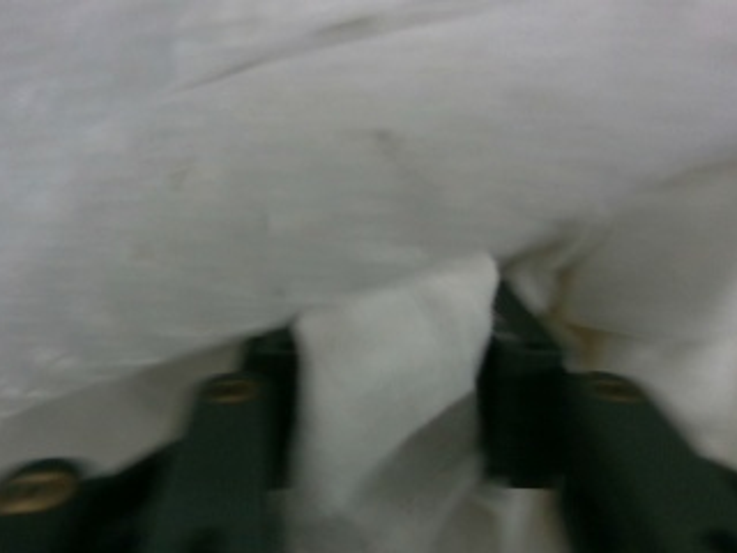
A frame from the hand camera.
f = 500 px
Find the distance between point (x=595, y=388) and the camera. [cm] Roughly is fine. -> Approximately 8 cm.
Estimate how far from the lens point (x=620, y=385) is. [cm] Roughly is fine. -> That's 8 cm.
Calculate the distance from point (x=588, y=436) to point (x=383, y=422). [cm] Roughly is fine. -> About 3 cm apart.
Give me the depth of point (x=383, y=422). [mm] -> Roughly 85 mm from the viewpoint.
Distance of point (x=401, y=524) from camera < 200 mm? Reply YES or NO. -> YES
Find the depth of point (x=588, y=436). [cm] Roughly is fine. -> Around 7 cm.
